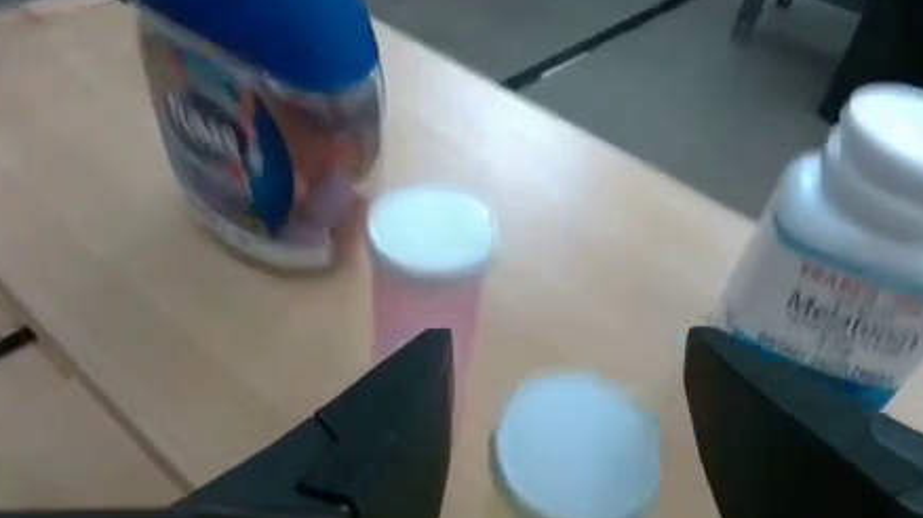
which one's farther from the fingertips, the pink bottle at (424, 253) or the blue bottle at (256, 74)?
blue bottle
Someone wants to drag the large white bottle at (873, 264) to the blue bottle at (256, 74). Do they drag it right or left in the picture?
left
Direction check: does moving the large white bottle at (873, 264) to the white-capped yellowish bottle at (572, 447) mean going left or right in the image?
left
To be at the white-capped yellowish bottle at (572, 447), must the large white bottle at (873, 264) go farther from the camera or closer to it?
closer
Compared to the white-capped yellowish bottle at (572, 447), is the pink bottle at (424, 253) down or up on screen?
up
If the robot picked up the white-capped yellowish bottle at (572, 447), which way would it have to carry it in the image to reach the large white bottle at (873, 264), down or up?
up
